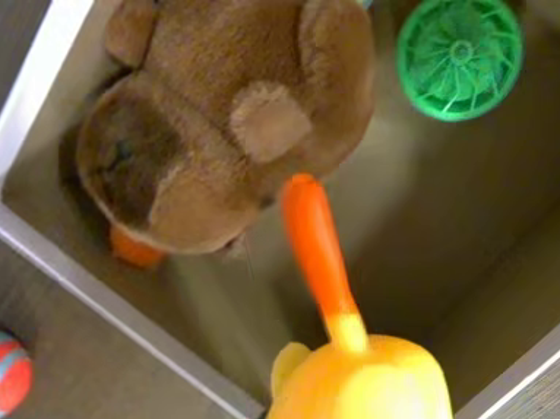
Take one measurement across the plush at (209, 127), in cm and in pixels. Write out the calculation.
Physical span ≈ 10.2 cm
Endpoints: (81, 127), (366, 127)
Apparent span = 366 - 81 = 285 px
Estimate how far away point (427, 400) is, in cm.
7.8
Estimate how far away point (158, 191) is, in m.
0.157
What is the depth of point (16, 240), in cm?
16.8
